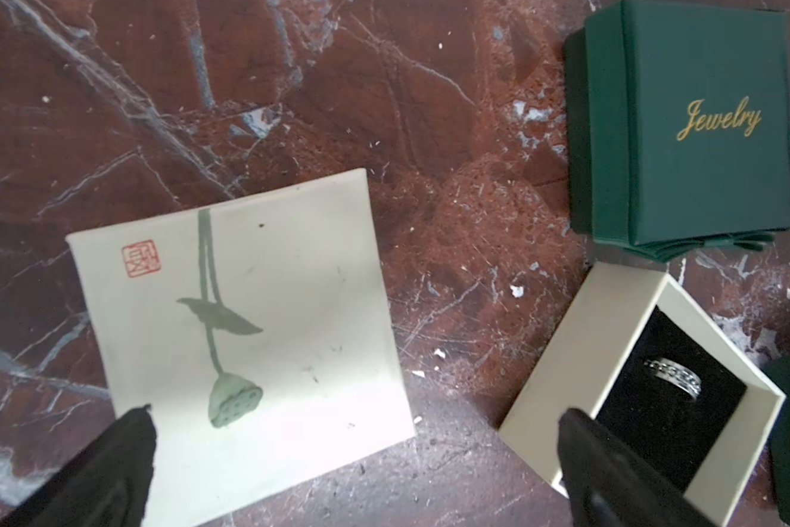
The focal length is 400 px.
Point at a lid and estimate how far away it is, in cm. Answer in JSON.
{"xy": [248, 345], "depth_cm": 12.3}
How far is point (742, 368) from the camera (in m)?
0.17
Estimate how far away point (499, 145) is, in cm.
16.9
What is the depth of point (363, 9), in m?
0.15
